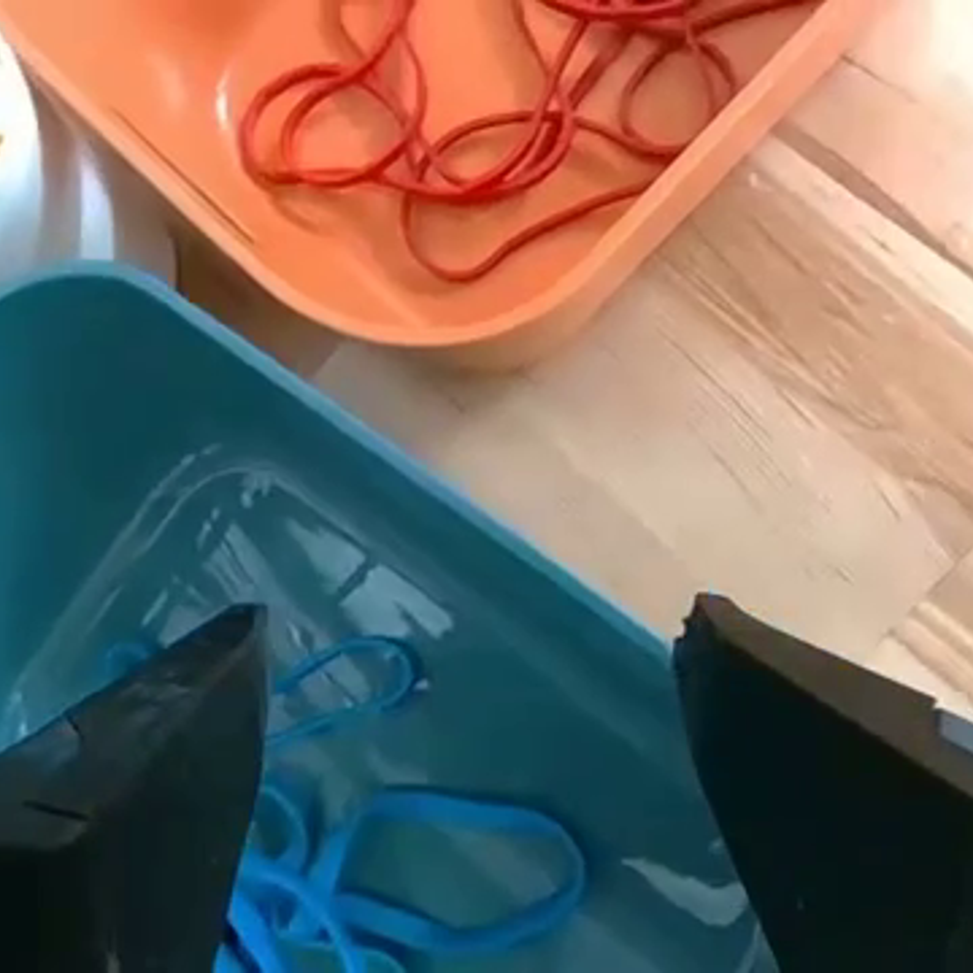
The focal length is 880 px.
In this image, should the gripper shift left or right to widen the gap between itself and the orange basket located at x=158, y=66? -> right
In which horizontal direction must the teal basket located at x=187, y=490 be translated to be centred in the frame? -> right
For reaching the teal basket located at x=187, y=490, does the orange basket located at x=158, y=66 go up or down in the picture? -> down
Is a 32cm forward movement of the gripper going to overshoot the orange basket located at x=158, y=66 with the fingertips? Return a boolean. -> true
